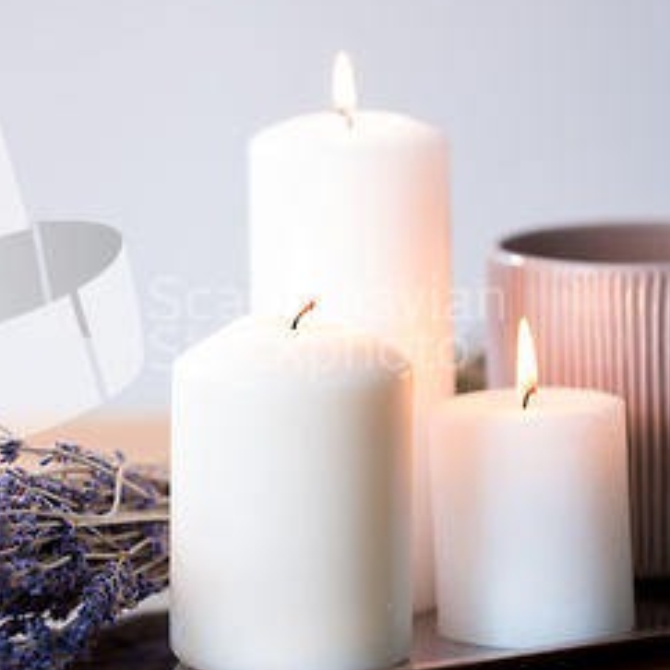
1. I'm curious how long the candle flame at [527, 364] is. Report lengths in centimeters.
2.6 cm
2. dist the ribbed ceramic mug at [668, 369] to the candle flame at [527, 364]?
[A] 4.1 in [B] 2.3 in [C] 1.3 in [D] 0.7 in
B
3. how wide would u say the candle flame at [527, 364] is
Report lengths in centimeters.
0.7 cm
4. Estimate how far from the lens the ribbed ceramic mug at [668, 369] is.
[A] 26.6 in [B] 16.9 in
A
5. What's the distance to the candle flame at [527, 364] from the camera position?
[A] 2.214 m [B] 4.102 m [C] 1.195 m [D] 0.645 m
D
